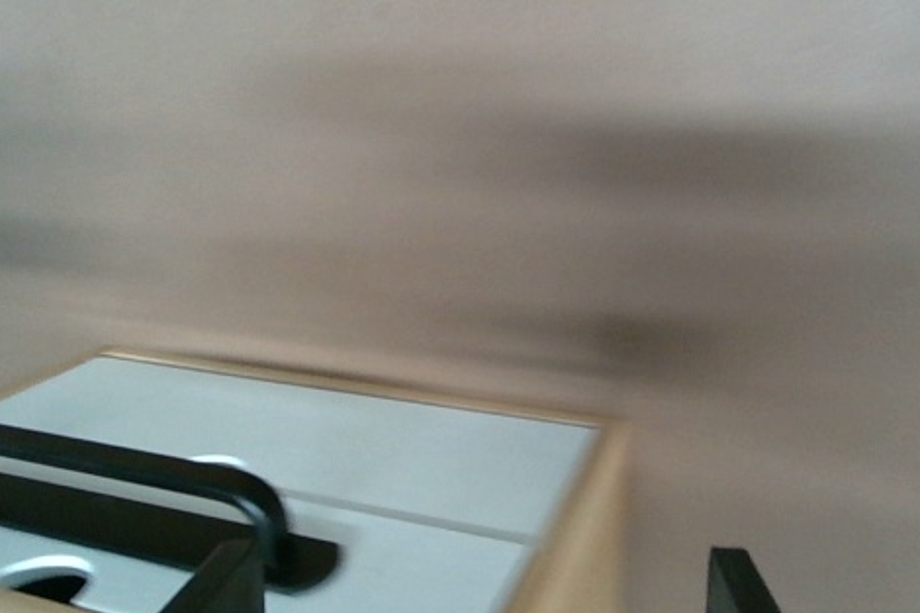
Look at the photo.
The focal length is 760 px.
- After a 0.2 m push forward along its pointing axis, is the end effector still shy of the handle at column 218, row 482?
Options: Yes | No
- No
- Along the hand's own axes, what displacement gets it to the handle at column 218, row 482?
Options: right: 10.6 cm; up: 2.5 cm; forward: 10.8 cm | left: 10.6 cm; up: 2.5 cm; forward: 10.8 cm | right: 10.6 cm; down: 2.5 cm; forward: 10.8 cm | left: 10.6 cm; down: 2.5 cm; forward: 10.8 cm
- left: 10.6 cm; down: 2.5 cm; forward: 10.8 cm
